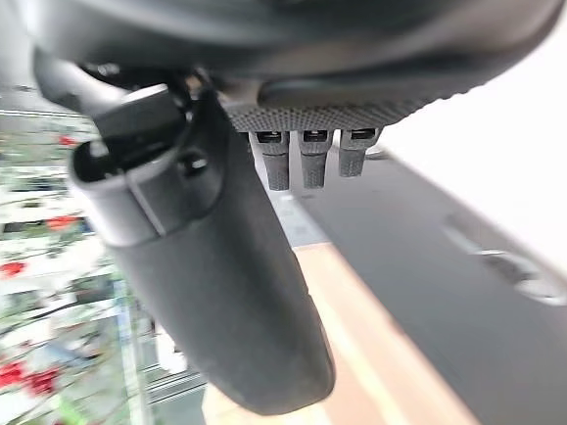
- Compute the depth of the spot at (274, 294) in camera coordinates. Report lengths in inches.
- Measured from the camera, the spot at (274, 294) is 2.8in away.
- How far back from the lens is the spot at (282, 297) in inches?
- In camera coordinates, the spot at (282, 297) has a depth of 2.9in.
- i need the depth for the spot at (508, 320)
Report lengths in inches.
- Along the camera's viewing axis, the spot at (508, 320) is 15.0in out.
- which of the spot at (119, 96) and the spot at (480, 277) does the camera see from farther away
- Measured from the camera, the farther of the spot at (119, 96) and the spot at (480, 277) is the spot at (480, 277).
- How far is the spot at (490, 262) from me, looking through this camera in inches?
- The spot at (490, 262) lies at roughly 18.6in from the camera.
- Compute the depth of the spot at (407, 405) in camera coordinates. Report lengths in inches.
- The depth of the spot at (407, 405) is 10.5in.
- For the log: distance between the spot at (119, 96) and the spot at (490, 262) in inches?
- The distance separating the spot at (119, 96) and the spot at (490, 262) is roughly 22.1in.
